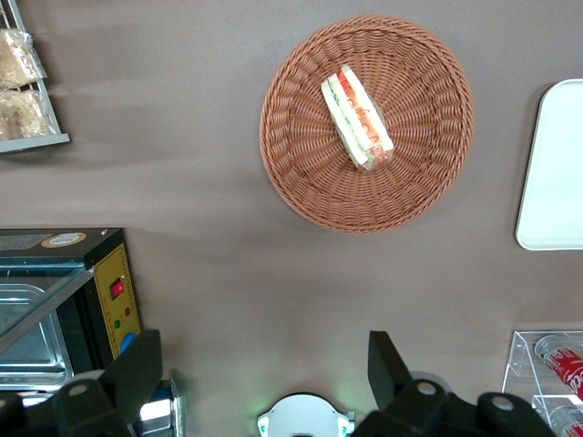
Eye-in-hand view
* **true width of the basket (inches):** 11.3
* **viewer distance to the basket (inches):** 19.6
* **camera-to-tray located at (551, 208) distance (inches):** 22.5
